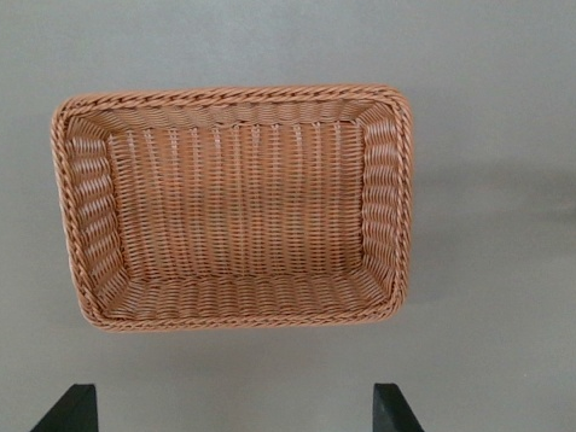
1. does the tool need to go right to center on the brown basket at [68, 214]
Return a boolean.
False
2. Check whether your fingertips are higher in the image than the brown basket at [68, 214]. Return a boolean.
False
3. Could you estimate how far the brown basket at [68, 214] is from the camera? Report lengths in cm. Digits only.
45.3
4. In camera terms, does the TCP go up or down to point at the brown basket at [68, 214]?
up
